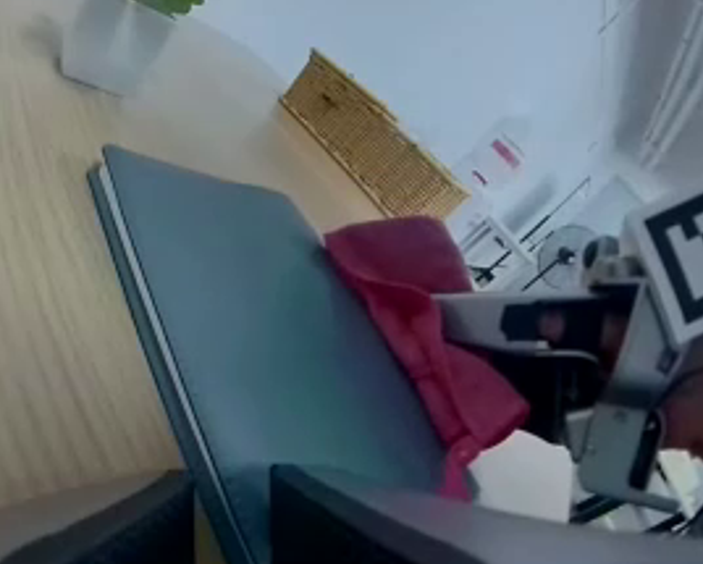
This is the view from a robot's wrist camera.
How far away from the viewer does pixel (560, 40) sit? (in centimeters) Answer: Roughly 185.7 cm.
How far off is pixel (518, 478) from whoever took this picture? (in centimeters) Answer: The depth is 30.9 cm.
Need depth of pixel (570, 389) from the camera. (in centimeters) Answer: Somewhere near 21.3 cm.
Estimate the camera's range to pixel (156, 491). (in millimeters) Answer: It's about 85 mm away.
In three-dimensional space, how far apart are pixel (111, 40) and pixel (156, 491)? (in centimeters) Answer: Estimated: 25.7 cm.
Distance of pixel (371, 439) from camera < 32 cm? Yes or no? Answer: yes
